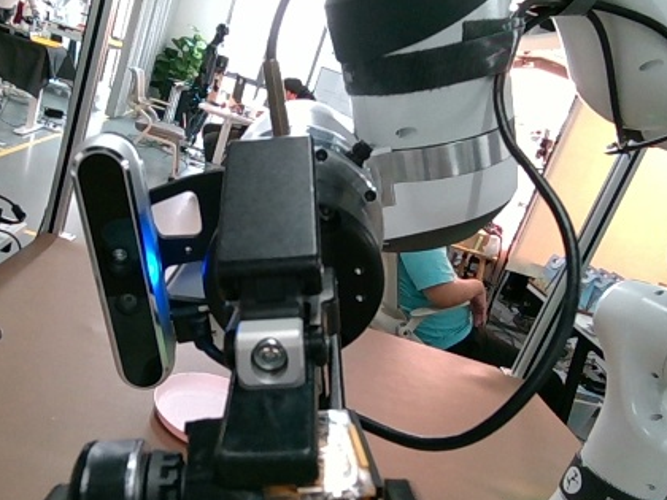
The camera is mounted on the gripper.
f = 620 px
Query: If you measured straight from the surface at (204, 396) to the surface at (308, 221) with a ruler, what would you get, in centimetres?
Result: 79.4 centimetres
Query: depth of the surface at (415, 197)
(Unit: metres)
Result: 0.366 metres
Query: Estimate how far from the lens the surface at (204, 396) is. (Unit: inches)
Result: 36.3 inches
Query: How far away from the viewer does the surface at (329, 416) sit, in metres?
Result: 0.161 metres
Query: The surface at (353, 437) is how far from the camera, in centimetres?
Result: 15.4 centimetres
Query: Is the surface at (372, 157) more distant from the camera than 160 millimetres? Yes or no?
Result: yes
